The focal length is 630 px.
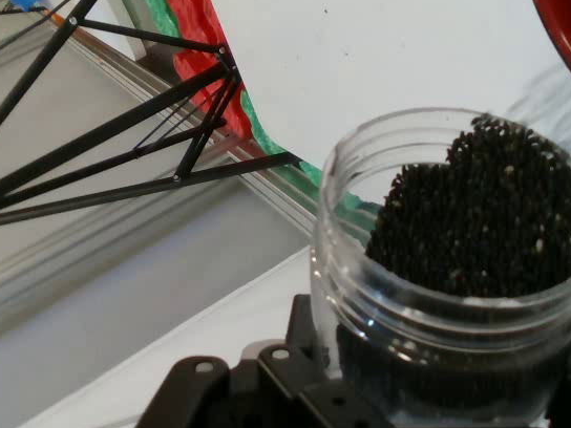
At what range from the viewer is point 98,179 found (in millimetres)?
1194

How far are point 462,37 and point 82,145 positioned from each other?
57.1 centimetres

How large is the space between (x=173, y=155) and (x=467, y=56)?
87.7cm

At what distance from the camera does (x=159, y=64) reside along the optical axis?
165.5cm

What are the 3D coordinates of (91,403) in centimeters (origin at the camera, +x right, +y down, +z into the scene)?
(-24.0, 23.5, 79.3)

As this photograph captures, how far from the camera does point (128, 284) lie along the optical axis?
97.3 cm

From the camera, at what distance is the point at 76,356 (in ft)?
2.863

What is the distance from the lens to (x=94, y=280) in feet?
3.282

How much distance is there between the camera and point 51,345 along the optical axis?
0.903m

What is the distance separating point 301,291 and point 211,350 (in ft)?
0.467

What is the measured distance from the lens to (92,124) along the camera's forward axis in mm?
1597

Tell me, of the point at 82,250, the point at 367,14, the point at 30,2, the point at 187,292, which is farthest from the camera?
the point at 30,2

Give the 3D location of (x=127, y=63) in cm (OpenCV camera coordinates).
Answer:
(-42.6, -40.7, 172.3)

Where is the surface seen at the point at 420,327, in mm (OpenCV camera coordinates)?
(27, 22, 125)

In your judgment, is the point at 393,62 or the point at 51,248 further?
the point at 51,248

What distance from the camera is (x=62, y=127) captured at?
162.8cm

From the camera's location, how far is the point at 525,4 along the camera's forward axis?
0.321 m

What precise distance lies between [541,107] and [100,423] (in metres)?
0.630

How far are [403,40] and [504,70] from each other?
0.088m

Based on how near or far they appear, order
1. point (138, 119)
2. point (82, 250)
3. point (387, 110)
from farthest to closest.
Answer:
point (82, 250)
point (138, 119)
point (387, 110)

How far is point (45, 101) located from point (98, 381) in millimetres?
1195

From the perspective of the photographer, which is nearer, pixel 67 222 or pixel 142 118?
pixel 142 118

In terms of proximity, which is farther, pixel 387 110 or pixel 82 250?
pixel 82 250
